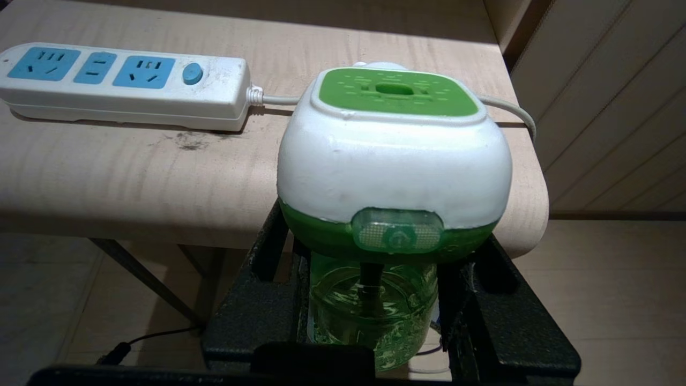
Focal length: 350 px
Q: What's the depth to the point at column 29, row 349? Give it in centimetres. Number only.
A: 82
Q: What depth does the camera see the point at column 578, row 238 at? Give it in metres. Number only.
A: 1.08
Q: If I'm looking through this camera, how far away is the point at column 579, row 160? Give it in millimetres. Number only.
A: 806
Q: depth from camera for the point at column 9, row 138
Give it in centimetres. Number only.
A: 24
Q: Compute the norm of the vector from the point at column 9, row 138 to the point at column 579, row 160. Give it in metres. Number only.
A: 0.98
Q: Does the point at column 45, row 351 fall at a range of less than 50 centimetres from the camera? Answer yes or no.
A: No
